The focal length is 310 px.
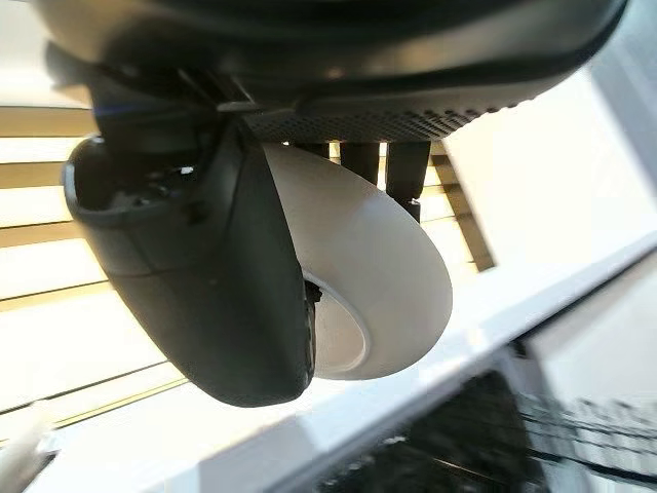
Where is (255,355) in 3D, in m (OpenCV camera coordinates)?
(-0.016, 0.022, 0.069)

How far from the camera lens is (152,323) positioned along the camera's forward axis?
6.1 cm

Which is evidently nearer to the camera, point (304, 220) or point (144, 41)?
point (144, 41)

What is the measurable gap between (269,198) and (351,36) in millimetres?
31

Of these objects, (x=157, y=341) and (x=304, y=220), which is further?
(x=304, y=220)

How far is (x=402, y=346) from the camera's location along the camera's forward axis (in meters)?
0.118

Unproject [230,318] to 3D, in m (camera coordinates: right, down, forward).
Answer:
(-0.019, 0.012, 0.061)

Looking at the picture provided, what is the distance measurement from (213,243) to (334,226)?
0.171 ft

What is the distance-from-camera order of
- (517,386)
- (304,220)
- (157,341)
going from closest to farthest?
1. (157,341)
2. (304,220)
3. (517,386)

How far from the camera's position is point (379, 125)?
72 millimetres

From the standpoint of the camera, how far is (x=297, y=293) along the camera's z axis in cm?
7.5

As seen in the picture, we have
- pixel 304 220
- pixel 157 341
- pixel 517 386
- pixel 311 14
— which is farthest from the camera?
pixel 517 386

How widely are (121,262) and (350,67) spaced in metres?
0.047

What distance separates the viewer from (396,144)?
11.8 cm

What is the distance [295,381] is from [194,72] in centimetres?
7.0

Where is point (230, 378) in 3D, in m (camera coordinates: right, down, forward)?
(-0.023, 0.028, 0.073)

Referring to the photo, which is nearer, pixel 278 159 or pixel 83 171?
pixel 83 171

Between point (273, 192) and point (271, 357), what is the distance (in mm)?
37

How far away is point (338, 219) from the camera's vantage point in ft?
0.323

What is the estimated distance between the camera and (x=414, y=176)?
139 millimetres

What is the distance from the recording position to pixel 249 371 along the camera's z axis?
72 mm

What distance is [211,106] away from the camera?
48mm
